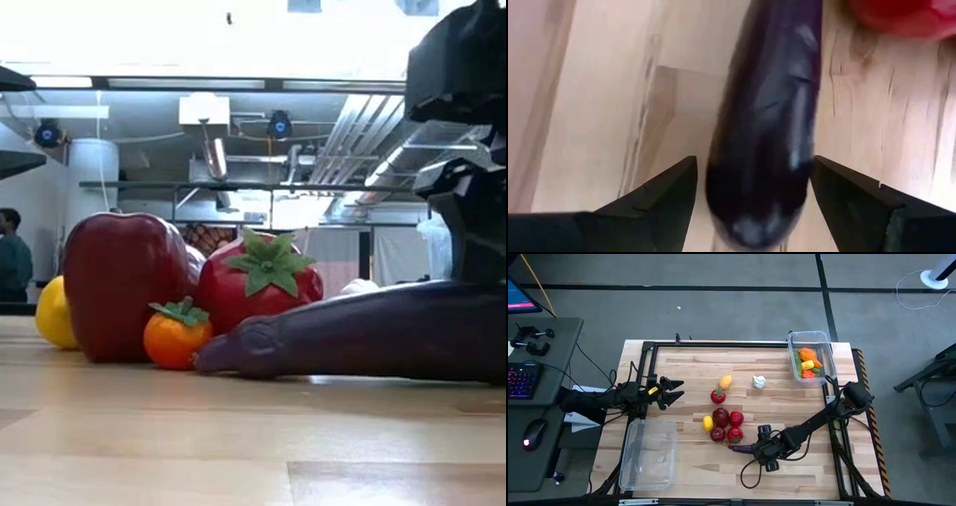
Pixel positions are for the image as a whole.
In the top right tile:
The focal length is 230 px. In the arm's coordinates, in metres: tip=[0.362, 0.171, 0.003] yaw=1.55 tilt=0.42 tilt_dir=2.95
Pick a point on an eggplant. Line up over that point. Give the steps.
Eggplant: at (764, 133)
Spot straight below the gripper: (758, 165)
Error right in the picture: about 0.001 m
Error up in the picture: about 0.014 m
Picture right, in the arm's axes = (cos(yaw), sin(yaw)) = (cos(1.55), sin(1.55)) = (0.021, 1.000)
Picture up, in the arm's axes = (-sin(yaw), cos(yaw)) = (-1.000, 0.021)
Move = error right * picture right + error up * picture up = 0.001 * (0.021, 1.000) + 0.014 * (-1.000, 0.021) = (-0.014, 0.001) m
Target = tip + move = (0.362, 0.171) + (-0.014, 0.001) = (0.348, 0.172) m
Distance to move = sqrt((-0.014)^2 + 0.001^2) = 0.014 m
Lined up before the move (within 0.02 m)? 0.014 < 0.02, so yes
